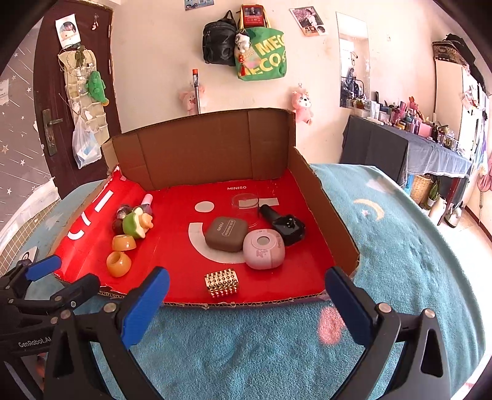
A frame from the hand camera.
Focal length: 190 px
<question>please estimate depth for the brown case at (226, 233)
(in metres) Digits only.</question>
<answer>0.225</answer>
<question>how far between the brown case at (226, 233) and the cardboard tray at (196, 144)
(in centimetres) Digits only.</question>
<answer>18.6</answer>
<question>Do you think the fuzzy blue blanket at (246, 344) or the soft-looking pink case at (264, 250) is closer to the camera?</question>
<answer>fuzzy blue blanket</answer>
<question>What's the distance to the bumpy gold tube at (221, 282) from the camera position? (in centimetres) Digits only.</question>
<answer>16.6</answer>
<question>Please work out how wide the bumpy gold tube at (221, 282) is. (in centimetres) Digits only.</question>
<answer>3.0</answer>
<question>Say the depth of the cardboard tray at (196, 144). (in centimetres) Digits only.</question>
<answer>31.6</answer>
